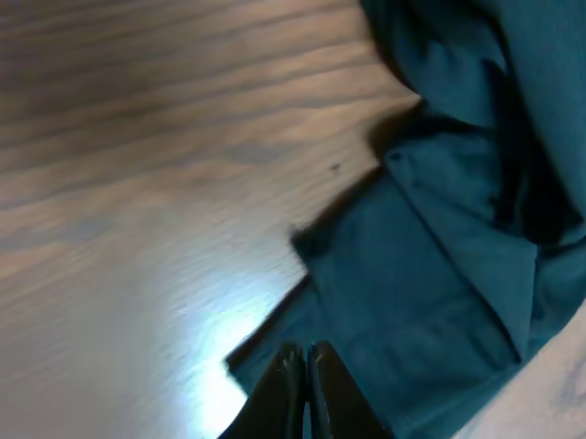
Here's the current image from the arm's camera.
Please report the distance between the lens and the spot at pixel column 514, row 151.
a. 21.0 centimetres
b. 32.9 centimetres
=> a
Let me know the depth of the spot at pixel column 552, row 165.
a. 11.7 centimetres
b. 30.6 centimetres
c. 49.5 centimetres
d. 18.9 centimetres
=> d
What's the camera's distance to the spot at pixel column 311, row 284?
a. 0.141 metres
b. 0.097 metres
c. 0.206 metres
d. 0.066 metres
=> c
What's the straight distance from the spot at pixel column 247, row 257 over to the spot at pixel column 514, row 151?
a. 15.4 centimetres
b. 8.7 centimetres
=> a
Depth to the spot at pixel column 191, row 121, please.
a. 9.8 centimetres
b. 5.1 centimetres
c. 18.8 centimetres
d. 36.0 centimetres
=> c
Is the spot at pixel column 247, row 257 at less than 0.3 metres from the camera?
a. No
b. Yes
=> b
